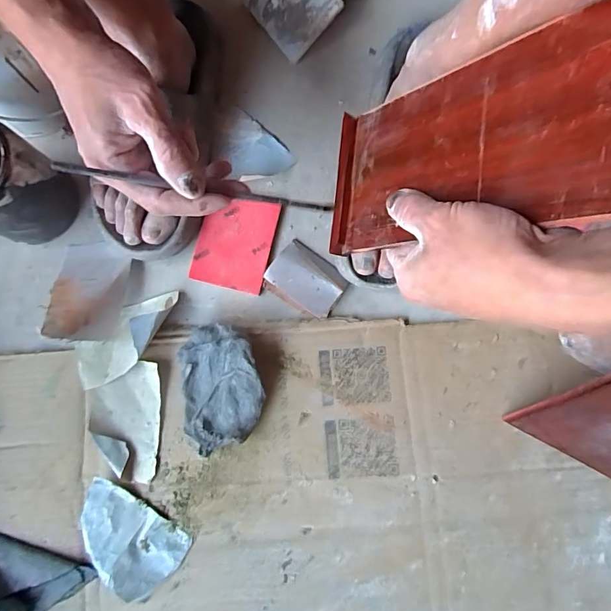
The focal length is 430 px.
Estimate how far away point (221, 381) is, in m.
0.386
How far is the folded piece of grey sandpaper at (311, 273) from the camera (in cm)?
42.7
